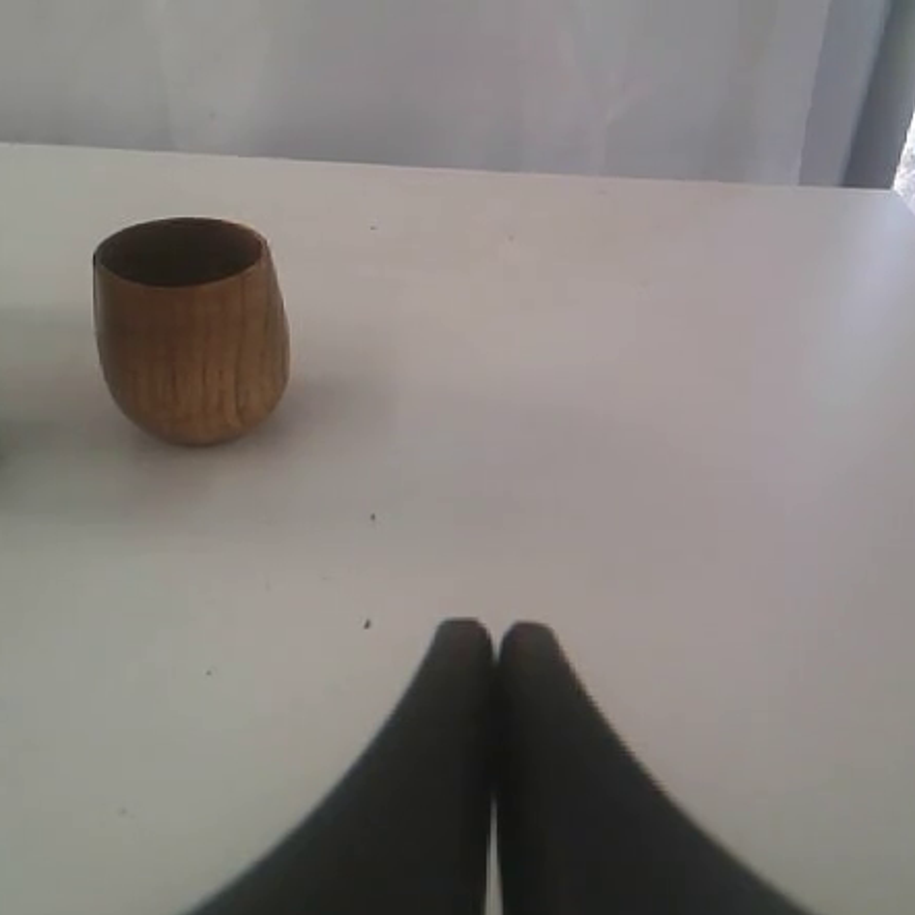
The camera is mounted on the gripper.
If the hand sits mid-frame, which side of it, left or right, has more room to spare because of the wooden cup?
right
If a pan meant to centre the wooden cup went the wrong way, which edge of the view would the wooden cup drift toward, right or left?
left
